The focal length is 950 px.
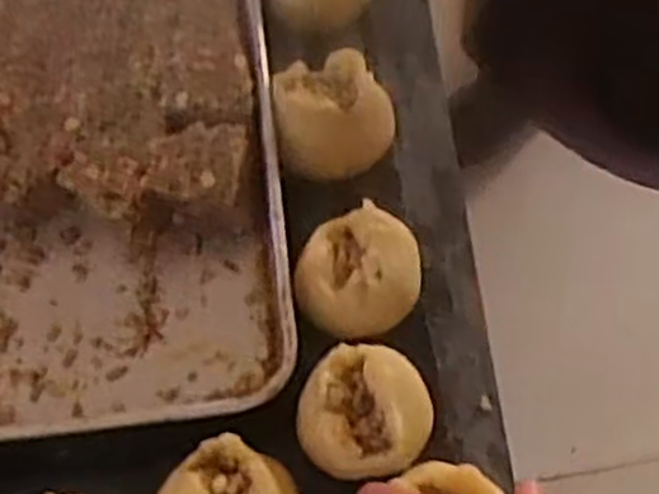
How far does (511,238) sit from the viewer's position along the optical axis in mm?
1285

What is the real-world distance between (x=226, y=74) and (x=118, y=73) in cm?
6.8

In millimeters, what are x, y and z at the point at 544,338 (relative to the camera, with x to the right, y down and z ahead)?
(294, 125, 1282)

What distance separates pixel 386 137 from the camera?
610 mm

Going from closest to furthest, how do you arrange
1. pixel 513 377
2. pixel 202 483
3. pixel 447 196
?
pixel 202 483, pixel 447 196, pixel 513 377

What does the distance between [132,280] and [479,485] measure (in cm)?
25.1

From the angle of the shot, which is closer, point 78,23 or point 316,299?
point 316,299

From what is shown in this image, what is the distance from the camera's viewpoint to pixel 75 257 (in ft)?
2.02

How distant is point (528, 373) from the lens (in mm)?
1273

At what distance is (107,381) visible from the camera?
0.57 metres

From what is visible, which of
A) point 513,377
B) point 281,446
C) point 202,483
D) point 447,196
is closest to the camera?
point 202,483

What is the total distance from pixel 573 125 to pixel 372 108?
0.22m

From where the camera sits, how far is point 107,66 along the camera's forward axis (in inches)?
24.13

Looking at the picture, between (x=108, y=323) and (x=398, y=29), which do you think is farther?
(x=398, y=29)

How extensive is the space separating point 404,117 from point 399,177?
4.8cm

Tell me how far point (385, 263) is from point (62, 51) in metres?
0.25

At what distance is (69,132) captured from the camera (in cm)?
59.2

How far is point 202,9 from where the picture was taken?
0.62 metres

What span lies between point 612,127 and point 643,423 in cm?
96.9

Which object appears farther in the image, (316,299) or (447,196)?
(447,196)

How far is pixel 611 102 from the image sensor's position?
39.1cm

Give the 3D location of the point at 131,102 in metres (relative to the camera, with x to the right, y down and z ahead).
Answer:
(-0.119, -0.087, 0.599)

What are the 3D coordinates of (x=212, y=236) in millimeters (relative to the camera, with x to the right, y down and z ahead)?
(-73, -6, 611)
